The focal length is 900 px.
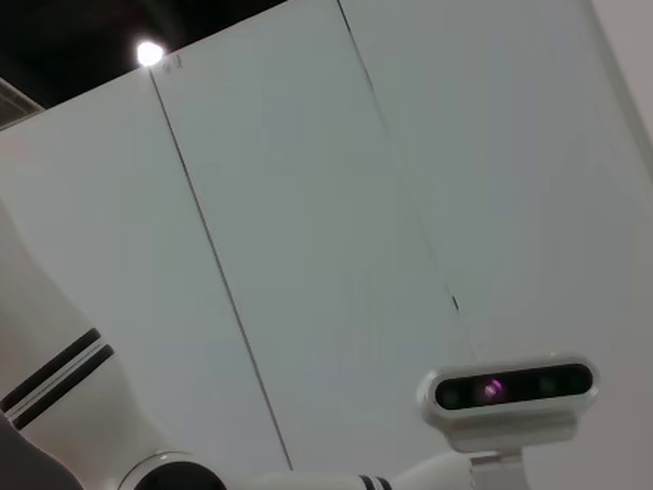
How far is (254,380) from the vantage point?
60.29 inches

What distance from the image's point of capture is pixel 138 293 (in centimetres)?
158.5

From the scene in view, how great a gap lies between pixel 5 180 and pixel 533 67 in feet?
3.153

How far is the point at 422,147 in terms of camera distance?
4.947 feet

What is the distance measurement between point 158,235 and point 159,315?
0.142 metres

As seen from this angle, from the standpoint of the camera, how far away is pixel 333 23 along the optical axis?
5.126ft

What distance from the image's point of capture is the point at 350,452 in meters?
1.483

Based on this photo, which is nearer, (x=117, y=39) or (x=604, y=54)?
(x=604, y=54)

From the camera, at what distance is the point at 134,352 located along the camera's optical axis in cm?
157.3

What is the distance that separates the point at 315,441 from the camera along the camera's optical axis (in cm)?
149.8

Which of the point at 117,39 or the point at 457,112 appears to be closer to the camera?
the point at 457,112

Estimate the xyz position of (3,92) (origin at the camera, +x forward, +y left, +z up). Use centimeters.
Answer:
(461.8, 165.7, 78.1)

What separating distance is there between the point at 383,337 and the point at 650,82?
0.567 m

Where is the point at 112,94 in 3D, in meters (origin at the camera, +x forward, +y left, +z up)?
(1.630, 0.389, 0.274)

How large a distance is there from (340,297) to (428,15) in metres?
0.499

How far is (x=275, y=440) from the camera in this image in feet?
4.964

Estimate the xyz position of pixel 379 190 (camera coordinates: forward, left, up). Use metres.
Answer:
(1.519, -0.089, 0.092)

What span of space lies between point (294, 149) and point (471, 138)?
30.2 centimetres

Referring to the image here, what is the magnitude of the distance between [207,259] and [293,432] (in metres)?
0.335

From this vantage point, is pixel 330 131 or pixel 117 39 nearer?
pixel 330 131

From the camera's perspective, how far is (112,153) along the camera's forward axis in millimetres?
1621
